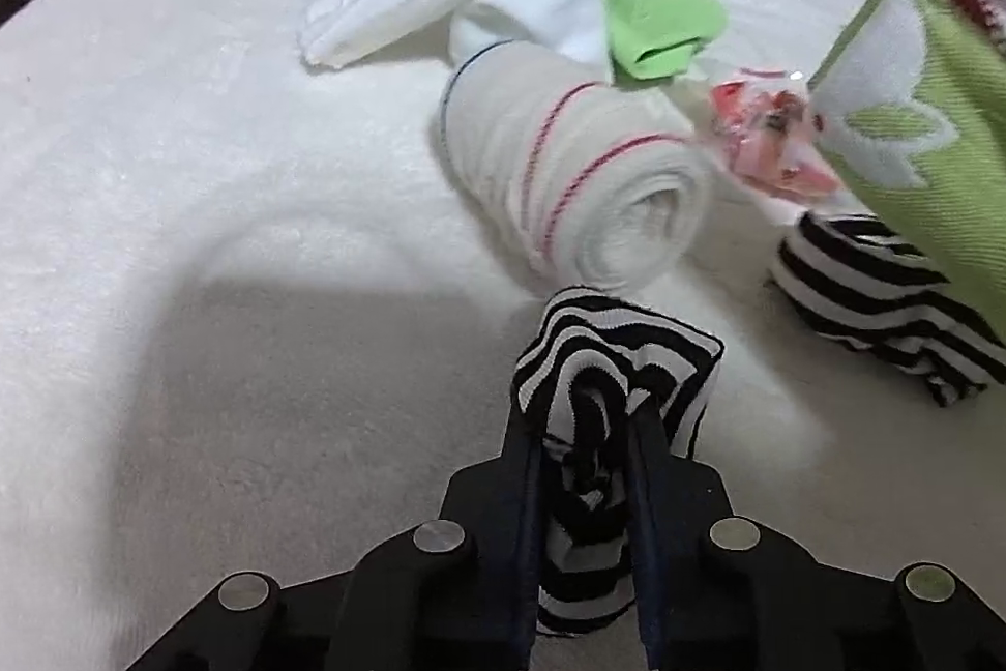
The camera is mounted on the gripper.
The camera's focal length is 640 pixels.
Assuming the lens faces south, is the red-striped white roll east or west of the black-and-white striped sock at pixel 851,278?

east

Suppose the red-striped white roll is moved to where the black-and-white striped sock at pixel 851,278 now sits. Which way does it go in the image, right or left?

right

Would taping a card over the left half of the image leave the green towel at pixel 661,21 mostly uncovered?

yes

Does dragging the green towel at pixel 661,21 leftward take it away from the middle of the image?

no

